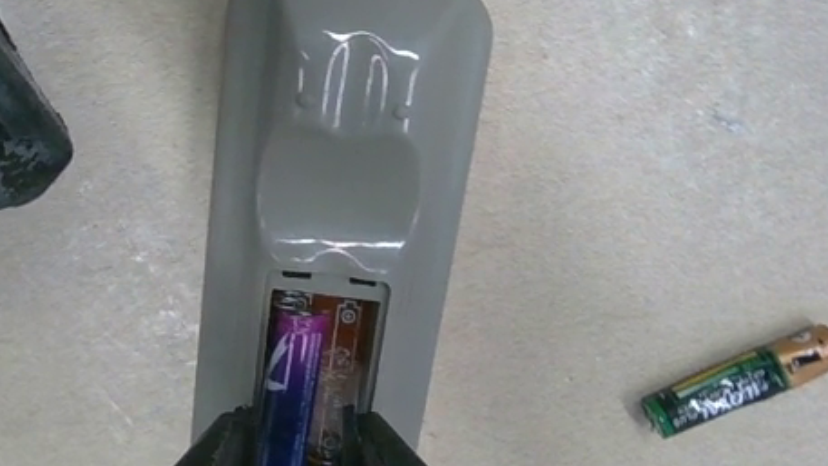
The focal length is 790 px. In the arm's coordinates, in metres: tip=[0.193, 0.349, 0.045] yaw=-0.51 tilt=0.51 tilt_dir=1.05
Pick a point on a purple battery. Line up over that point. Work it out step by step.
Purple battery: pixel (299, 332)
Going straight down, the gripper lands at: (301, 384)
Gap right in the picture ≈ 0.000 m
Gap up in the picture ≈ 0.010 m
Picture right, in the arm's axes = (cos(yaw), sin(yaw)) = (cos(-0.51), sin(-0.51)) = (0.873, -0.488)
Picture up, in the arm's axes = (-sin(yaw), cos(yaw)) = (0.488, 0.873)
Move = gap right * picture right + gap up * picture up = 0.000 * (0.873, -0.488) + 0.010 * (0.488, 0.873) = (0.005, 0.009) m
Goal = tip + move = (0.193, 0.349) + (0.005, 0.009) = (0.198, 0.358) m
Distance to move = sqrt(0.005^2 + 0.009^2) = 0.010 m
Lined up already (within 0.02 m)? 0.010 < 0.02, so yes
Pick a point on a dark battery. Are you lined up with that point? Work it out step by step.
Dark battery: pixel (796, 359)
Going straight down, the gripper lands at: (301, 384)
Gap right in the picture ≈ 0.108 m
Gap up in the picture ≈ -0.002 m
Picture right, in the arm's axes = (cos(yaw), sin(yaw)) = (cos(-0.51), sin(-0.51)) = (0.873, -0.488)
Picture up, in the arm's axes = (-sin(yaw), cos(yaw)) = (0.488, 0.873)
Move = gap right * picture right + gap up * picture up = 0.108 * (0.873, -0.488) + (-0.002) * (0.488, 0.873) = (0.093, -0.054) m
Goal = tip + move = (0.193, 0.349) + (0.093, -0.054) = (0.286, 0.295) m
Distance to move = sqrt(0.093^2 + (-0.054)^2) = 0.108 m
Lined up (within 0.02 m)? 0.108 >= 0.02, so no
